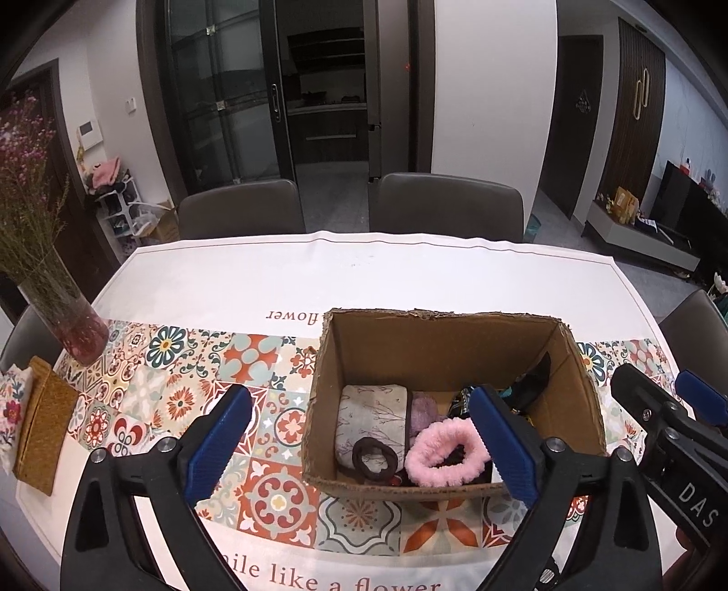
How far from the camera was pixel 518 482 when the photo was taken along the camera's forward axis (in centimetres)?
6.4

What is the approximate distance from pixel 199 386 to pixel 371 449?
0.280 metres

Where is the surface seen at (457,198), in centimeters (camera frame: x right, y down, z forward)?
(23.0, -26.3, 59.9)

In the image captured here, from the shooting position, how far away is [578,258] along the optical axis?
553 mm

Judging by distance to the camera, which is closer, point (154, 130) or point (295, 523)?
point (295, 523)

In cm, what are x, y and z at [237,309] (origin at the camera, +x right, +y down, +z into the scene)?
(-22.3, 0.1, 47.4)

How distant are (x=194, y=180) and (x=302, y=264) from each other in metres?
1.543

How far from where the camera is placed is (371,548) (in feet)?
0.721

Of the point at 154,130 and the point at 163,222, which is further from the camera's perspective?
the point at 163,222

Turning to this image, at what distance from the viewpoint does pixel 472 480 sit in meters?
0.230

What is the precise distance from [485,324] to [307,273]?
375 millimetres

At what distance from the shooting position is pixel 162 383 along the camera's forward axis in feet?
1.199

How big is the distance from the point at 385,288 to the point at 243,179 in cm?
146.0

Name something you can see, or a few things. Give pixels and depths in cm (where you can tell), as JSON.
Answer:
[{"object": "pink fluffy scrunchie", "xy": [423, 449], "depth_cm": 24.7}, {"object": "printed fabric pouch", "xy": [371, 414], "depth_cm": 29.0}, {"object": "open cardboard box", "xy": [432, 349], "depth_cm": 27.3}, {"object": "woven tan pouch", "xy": [42, 431]}, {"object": "brown hair tie", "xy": [357, 454]}, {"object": "tablecloth", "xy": [318, 272], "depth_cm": 53.3}]

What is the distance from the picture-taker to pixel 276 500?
25.9cm

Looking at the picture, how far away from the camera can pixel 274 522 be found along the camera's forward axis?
24.0cm

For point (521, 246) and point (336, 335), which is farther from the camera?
point (521, 246)

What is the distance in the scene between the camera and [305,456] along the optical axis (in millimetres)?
161
